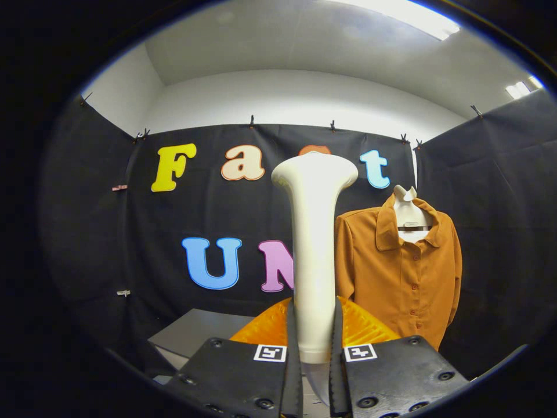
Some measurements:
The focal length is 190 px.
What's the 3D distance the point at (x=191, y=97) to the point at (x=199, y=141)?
629 mm

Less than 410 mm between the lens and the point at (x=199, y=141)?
no

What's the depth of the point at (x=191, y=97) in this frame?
1120 mm

